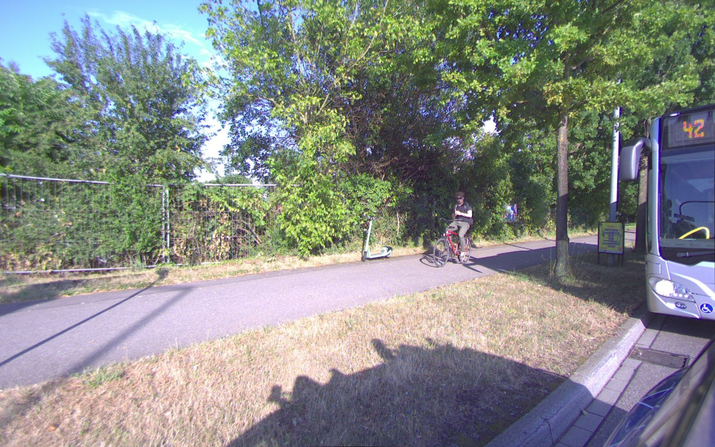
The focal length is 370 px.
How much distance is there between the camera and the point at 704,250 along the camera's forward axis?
444 centimetres

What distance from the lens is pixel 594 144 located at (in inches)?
607

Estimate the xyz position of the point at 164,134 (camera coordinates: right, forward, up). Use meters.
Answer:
(-4.31, 8.46, 1.87)

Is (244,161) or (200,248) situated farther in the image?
(244,161)

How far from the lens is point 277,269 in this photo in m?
7.83

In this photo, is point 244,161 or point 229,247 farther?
point 244,161

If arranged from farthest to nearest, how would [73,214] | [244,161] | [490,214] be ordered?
1. [490,214]
2. [244,161]
3. [73,214]

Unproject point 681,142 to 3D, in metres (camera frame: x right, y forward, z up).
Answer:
(4.32, 4.86, 0.97)

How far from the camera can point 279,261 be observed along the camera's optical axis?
8.45m

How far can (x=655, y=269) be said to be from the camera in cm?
490

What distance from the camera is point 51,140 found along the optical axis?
8039 millimetres

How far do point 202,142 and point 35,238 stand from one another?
4030 mm

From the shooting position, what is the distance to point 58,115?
8.17 m

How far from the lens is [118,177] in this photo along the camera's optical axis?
316 inches

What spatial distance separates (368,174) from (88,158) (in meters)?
7.59

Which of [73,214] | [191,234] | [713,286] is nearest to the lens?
[713,286]

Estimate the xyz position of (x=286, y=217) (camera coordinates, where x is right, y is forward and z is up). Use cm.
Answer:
(-174, 971, 4)

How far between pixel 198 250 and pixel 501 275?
7.05 m

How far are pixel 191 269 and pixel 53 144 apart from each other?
3.93 metres

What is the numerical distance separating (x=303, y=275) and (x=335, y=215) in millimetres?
1940

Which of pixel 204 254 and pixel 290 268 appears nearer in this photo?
pixel 290 268

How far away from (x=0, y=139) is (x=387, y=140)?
359 inches

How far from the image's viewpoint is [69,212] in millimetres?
7518
